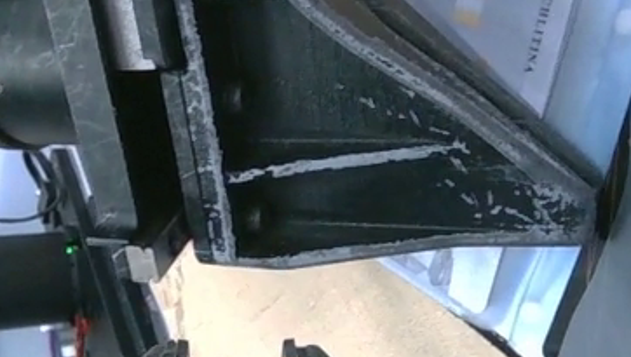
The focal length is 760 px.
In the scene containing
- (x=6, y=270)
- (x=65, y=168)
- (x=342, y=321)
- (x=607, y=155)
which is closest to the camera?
(x=607, y=155)

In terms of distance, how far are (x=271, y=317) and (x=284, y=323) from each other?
0.036 ft

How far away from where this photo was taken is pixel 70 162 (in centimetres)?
54.0

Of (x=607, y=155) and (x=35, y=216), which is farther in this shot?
(x=35, y=216)

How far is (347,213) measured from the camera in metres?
0.172

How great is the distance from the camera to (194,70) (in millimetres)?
151

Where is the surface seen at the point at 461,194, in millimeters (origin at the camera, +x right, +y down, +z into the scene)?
(31, 3, 166)

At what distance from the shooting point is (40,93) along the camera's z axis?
0.538 feet

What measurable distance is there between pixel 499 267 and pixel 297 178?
6.0cm

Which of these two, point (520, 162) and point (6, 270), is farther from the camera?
point (6, 270)

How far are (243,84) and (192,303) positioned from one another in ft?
0.788

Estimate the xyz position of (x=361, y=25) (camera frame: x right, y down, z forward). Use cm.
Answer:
(0.9, -3.0, 15.0)

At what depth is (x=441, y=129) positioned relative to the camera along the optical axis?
161 mm

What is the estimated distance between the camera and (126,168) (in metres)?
0.153

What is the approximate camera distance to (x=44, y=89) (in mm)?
163

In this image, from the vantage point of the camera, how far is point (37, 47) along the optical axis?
0.520 ft

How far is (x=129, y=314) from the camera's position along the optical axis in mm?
454

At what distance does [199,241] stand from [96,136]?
3.4cm

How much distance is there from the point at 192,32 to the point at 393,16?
4.5 cm

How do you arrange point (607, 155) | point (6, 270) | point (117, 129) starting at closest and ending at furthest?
point (117, 129), point (607, 155), point (6, 270)

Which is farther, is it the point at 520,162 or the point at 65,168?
the point at 65,168

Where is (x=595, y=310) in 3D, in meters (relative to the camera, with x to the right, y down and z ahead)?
(0.061, 0.029, 0.173)

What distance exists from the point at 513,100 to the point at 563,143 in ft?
0.050
